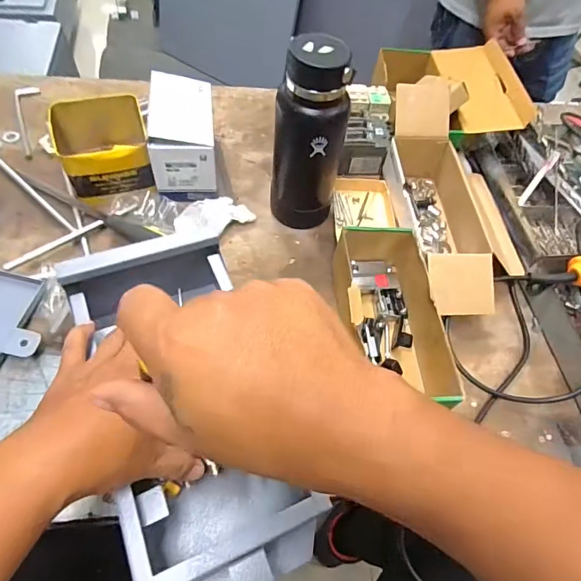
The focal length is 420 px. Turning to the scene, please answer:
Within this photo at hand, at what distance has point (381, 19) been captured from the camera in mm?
1728

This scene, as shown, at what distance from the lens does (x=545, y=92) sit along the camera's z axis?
0.956 meters

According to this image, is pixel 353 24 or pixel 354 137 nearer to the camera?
pixel 354 137

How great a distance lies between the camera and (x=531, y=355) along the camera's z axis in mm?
535

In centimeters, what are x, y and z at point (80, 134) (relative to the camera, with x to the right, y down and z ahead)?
(-31.3, -23.2, 64.0)

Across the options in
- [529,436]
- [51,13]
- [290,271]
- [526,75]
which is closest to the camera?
[529,436]

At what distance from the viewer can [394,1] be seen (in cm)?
167.0

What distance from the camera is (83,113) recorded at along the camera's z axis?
0.625 meters

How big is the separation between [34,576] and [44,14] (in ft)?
5.938

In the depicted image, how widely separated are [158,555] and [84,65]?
2.674m

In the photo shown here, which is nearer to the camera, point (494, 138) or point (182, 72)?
point (494, 138)

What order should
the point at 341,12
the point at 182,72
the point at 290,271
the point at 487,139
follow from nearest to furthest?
the point at 290,271, the point at 487,139, the point at 341,12, the point at 182,72

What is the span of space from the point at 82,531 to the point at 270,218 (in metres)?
0.461

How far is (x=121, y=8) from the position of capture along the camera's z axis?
2.048 meters

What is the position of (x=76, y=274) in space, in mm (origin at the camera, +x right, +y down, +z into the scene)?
(-207, -15, 418)

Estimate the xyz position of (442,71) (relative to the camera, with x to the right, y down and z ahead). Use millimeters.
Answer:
(277, -397, 748)

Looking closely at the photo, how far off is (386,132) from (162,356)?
1.997ft

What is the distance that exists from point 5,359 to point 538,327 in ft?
2.155

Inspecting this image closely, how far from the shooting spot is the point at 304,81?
1.508 feet

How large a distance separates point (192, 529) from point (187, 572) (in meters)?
0.099

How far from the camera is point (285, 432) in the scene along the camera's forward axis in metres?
0.179

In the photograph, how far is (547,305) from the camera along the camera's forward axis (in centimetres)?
54.5

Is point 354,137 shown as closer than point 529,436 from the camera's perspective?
No
